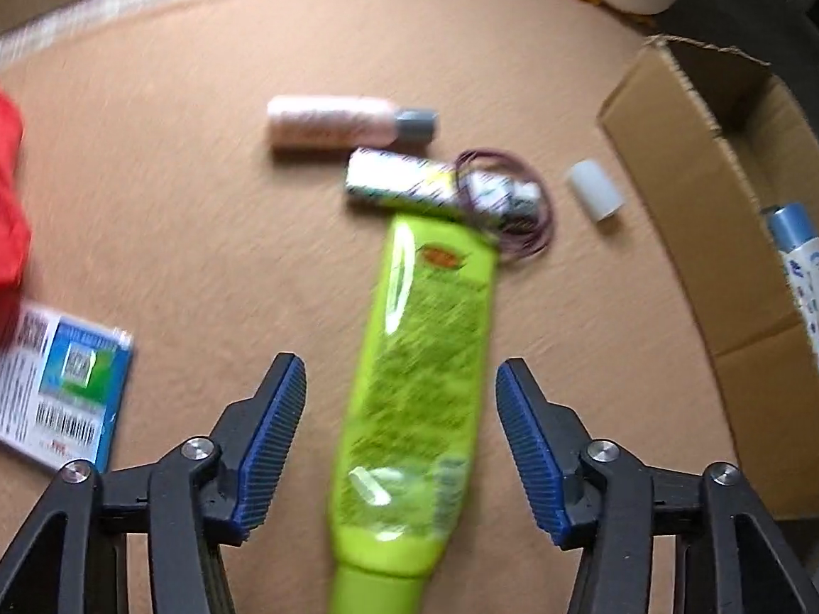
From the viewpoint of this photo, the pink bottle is 0.170 m away.
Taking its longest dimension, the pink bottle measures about 0.071 m.
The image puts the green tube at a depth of 0.123 m.
